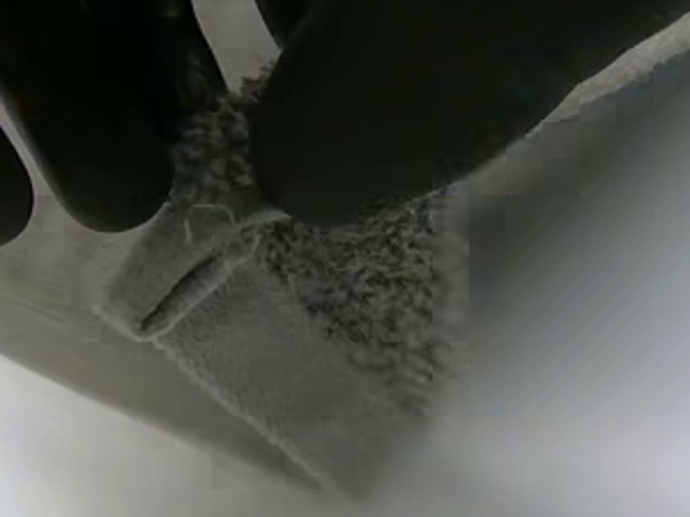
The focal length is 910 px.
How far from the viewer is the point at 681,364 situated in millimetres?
231

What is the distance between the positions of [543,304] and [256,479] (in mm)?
92

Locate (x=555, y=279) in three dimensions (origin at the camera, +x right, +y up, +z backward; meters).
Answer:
(0.056, -0.005, -0.255)

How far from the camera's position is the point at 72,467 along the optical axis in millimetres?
277

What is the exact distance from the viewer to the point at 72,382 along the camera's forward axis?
295 millimetres

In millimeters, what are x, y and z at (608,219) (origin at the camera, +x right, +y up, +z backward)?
(71, 11, -259)

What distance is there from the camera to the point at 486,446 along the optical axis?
0.236 m

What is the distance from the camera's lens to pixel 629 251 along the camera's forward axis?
0.252 meters

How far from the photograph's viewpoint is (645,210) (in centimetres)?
25.7

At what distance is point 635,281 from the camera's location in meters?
0.247

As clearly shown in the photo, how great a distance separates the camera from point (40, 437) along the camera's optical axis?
0.945 feet

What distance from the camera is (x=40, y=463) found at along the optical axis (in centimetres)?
28.2

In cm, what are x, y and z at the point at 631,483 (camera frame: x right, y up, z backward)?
(6.5, -5.2, -22.1)
